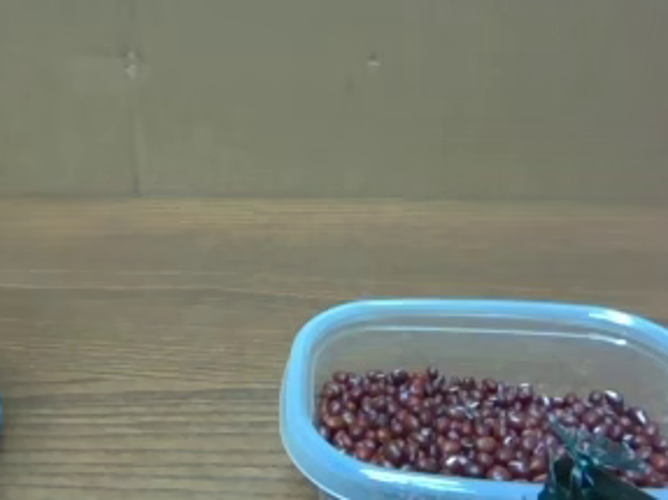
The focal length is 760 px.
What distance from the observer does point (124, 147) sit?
24.29 inches

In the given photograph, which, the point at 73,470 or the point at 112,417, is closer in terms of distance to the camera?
the point at 73,470

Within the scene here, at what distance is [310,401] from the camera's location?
0.986ft

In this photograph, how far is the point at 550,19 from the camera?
0.575 metres

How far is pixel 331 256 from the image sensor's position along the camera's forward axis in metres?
0.545

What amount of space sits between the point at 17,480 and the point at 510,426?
22.0 centimetres

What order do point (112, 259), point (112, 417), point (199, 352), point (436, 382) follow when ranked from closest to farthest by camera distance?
point (436, 382), point (112, 417), point (199, 352), point (112, 259)

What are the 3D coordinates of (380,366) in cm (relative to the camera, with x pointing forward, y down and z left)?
(35.1, 5.2, -1.9)

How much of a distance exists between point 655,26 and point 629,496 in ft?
1.820

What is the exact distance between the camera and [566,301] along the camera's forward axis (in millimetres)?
502

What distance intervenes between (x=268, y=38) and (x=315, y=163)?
0.108 metres

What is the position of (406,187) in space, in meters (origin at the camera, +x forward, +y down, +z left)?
(0.632, -0.051, -0.054)

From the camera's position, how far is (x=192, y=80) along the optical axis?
592 mm

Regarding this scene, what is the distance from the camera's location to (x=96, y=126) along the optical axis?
61.0cm

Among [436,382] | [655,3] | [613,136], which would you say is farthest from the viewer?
[613,136]

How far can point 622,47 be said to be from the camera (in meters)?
0.584

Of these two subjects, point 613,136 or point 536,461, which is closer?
point 536,461

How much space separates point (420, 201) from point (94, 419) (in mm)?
343

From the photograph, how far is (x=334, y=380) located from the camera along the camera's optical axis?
0.338 meters

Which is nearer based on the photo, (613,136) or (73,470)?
(73,470)

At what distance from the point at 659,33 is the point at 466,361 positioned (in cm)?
34.5

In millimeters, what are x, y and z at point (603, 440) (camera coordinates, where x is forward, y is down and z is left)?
(322, 73, -101)

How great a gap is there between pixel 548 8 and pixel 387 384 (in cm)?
35.0
